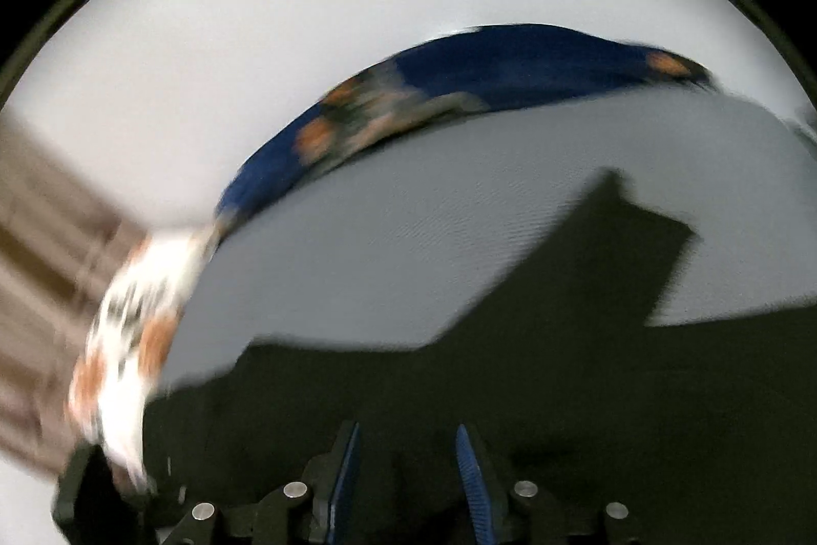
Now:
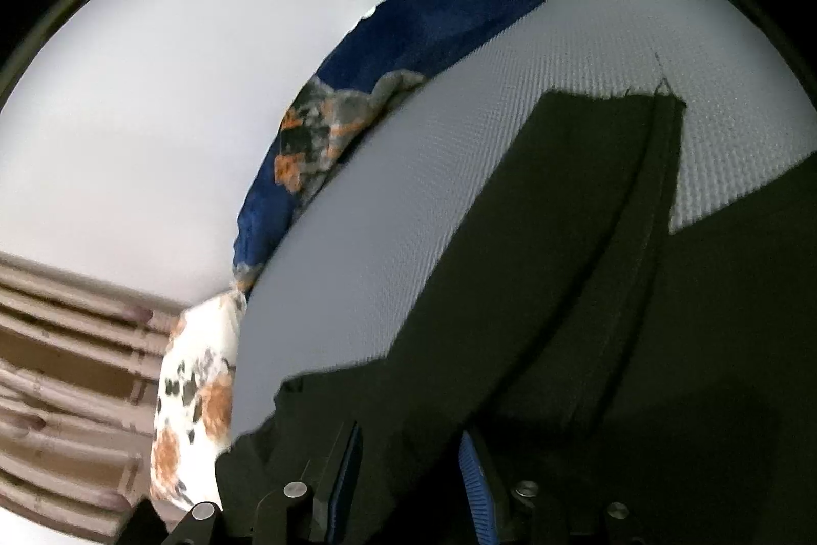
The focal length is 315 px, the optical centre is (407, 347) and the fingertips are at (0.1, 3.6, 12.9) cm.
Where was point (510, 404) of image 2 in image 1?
[515, 410]
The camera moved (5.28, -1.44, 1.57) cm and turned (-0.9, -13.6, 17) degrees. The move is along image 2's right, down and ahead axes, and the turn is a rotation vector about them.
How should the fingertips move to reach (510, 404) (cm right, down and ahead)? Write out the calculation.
Same point in image 1: (515, 410)
Lens distortion: small
Corrected for the turn = (515, 410) rotated by (0.9, 13.6, -17) degrees = (622, 362)
Disparity in x = 622 − 510 = 112 px
Pixels from centre = 622 − 407 = 215 px
Depth = (focal length × move right − pixels from centre × move ahead) / disparity = (315 × 5.28 − 215 × 1.57) / 112 = (1663.2 − 337.55) / 112 = 1325.65 / 112 = 11.8 cm
Right of the camera ≈ 4.1 cm
Down from the camera ≈ 2.3 cm
Offset = (right, down, depth) − fingertips = (4.1, 2.3, 11.8) − (0.1, 3.6, 12.9) = (4.0, -1.3, -1.1) cm
If I closed now, would that point be between the fingertips? maybe
